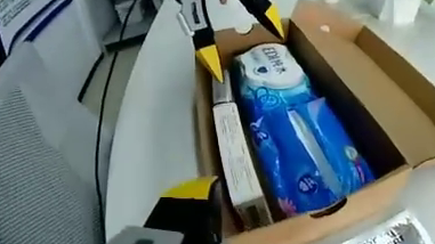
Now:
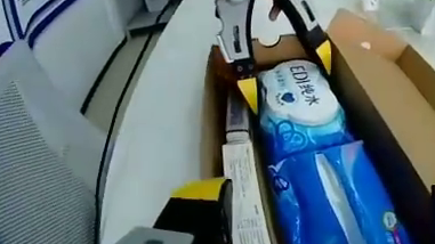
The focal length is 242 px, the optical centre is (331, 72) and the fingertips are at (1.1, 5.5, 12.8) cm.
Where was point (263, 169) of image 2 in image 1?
[245, 127]
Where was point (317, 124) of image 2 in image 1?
[286, 87]
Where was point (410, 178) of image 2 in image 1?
[371, 127]
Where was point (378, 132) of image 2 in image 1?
[341, 93]
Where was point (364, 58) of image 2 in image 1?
[325, 39]
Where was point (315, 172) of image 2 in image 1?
[288, 122]
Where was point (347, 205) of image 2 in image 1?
[316, 144]
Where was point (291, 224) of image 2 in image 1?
[272, 165]
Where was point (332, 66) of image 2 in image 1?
[290, 36]
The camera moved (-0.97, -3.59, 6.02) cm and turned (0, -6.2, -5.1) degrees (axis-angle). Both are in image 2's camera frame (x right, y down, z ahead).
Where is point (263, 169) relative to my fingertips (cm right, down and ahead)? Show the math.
Match in image 1: (245, 127)
Lens distortion: too large to triangulate
Depth ~ 22.6 cm
Right of the camera ~ -7.0 cm
Down from the camera ~ 9.9 cm
Offset = (right, down, depth) - fingertips = (-7.0, 9.9, 22.6) - (1.1, 5.5, 12.8) = (-8.1, 4.4, 9.8) cm
Between the fingers? no
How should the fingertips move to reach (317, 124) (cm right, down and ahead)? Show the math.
Match in image 1: (286, 87)
Lens distortion: small
With the camera's turn undone = (286, 87) rotated by (0, 6.2, 5.1) degrees = (311, 84)
Disparity in y = 84 - 124 = -40 px
Pixels from centre = 84 - 72 = 12 px
Depth = (focal length * move down - pixels from centre * move ahead) / disparity = (242 * (-3.59) - 12 * 6.02) / (-40) = (-868.78 - 72.24) / (-40) = -941.02 / (-40) = 23.5 cm
Right of the camera = (x - centre x) * depth / focal length = (317 - 331) * 23.5 / 242 = -1.4 cm
Down from the camera = (y - centre y) * depth / focal length = (124 - 72) * 23.5 / 242 = 5.0 cm
Offset = (right, down, depth) - fingertips = (-1.4, 5.0, 23.5) - (1.1, 5.5, 12.8) = (-2.5, -0.5, 10.7) cm
Between the fingers? no
